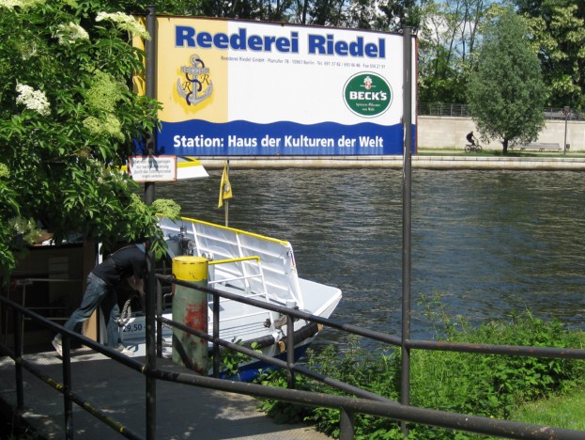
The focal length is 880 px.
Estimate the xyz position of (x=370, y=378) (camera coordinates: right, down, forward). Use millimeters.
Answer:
(625, 1269, 7068)

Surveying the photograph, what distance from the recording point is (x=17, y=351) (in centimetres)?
643

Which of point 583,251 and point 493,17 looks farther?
point 493,17

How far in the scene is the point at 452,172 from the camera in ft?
152

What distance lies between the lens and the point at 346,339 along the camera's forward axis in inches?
556

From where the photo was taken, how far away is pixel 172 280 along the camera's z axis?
8253 millimetres

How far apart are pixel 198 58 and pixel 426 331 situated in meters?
9.87

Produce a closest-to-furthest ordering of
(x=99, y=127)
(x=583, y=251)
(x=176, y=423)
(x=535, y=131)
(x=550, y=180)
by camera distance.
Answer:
(x=99, y=127) < (x=176, y=423) < (x=583, y=251) < (x=550, y=180) < (x=535, y=131)

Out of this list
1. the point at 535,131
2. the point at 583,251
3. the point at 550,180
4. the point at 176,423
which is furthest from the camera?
the point at 535,131

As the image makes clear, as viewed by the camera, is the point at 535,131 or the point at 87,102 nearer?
the point at 87,102

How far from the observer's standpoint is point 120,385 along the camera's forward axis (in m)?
7.34

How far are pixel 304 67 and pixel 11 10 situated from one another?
2.00 metres

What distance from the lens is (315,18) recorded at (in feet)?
203

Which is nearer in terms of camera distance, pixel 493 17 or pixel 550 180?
pixel 550 180

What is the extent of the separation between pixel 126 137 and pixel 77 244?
5.35 m

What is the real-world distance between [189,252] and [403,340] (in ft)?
24.5

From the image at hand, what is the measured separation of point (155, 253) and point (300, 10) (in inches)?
2294

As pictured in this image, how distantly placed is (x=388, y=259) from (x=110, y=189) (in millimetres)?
17648

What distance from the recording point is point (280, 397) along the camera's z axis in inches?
144

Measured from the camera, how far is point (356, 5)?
6231 centimetres

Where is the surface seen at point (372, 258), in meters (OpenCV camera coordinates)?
(1.99, 0.95, 22.05)

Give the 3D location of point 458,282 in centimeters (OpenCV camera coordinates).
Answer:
(365, 137, 1940)

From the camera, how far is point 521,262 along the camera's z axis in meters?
22.3
